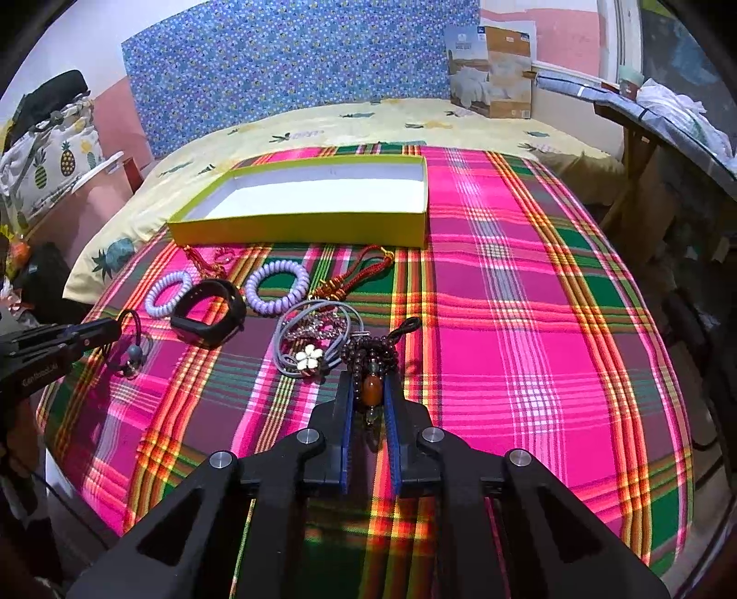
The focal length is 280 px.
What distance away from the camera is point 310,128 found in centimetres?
93.6

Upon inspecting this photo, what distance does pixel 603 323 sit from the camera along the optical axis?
6.51 inches

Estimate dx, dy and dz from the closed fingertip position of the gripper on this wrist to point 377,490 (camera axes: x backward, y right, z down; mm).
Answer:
(17, 4, 47)

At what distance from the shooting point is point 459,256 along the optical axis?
22.2 centimetres

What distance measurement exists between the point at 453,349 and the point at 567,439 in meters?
0.09

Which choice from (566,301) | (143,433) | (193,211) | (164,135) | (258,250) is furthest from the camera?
(164,135)

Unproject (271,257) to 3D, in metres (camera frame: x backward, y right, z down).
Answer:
(-0.239, -0.085, -0.046)

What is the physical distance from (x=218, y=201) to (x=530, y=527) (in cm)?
43.2

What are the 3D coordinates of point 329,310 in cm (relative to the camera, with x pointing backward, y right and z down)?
(-18.5, -2.4, 0.1)

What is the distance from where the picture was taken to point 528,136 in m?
0.83

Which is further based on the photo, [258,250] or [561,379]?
[258,250]

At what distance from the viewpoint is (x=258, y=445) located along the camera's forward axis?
129 mm

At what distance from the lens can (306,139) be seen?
2.682ft

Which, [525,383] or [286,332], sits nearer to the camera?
[525,383]

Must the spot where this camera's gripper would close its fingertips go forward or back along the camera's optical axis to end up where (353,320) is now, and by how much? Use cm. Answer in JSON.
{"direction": "forward", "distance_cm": 5.6}

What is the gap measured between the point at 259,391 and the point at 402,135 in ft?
2.85

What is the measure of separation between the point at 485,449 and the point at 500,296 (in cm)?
11.3

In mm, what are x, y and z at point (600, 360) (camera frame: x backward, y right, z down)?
(-145, 163, 35)

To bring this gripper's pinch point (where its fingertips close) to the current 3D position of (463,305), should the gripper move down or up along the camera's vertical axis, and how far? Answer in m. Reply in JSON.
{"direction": "up", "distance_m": 0.039}

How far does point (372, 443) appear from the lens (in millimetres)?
129

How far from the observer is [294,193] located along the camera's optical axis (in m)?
0.33

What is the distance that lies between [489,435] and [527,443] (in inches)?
0.90

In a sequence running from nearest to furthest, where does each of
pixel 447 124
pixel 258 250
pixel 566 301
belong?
pixel 566 301 < pixel 258 250 < pixel 447 124

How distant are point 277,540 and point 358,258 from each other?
204 mm

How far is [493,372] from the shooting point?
0.15m

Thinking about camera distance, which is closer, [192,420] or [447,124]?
[192,420]

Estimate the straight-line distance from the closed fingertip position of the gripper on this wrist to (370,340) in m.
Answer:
0.02
